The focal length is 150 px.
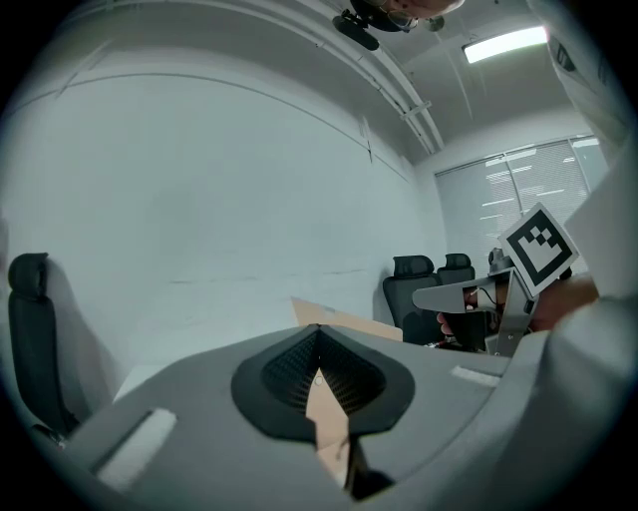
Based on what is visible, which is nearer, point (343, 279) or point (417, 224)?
point (343, 279)

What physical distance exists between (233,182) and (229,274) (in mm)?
393

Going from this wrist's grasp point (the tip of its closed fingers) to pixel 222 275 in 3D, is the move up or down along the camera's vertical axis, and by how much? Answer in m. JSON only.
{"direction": "down", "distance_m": 0.040}

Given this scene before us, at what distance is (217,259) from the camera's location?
20.23 inches

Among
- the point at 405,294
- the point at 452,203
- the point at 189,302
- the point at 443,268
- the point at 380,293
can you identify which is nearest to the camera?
the point at 189,302

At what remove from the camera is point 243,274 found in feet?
1.86

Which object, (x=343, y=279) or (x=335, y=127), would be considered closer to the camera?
(x=343, y=279)

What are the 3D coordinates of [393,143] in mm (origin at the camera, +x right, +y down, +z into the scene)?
(1068, -1564, 1760)

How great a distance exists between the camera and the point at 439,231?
1.86 m

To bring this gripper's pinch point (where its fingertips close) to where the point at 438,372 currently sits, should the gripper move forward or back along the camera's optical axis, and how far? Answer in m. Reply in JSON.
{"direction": "back", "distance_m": 0.067}

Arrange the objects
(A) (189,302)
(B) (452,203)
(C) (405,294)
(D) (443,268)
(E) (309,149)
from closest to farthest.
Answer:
(A) (189,302)
(E) (309,149)
(C) (405,294)
(D) (443,268)
(B) (452,203)

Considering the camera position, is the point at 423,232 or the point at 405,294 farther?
the point at 423,232

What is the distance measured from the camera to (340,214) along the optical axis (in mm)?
922

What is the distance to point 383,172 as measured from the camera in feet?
4.49

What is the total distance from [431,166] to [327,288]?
2.60 m

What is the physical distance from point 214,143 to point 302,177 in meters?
0.47

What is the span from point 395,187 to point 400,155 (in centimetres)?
86.1

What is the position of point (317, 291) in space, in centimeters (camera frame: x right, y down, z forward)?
(-0.8, 20.8, 76.4)

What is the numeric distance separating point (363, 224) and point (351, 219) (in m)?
0.13

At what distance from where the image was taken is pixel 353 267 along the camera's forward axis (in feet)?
3.08

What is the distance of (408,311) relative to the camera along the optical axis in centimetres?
92.8

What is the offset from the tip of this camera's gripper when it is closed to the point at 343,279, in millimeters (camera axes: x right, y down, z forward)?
(137, 114, 769)

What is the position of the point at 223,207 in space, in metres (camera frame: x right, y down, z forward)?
(-0.386, -0.181, 0.538)

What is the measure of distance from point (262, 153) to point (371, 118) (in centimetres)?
177.3

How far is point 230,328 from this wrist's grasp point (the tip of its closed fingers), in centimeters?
58.9

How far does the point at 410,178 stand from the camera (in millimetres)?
1900

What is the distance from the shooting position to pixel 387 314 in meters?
1.14
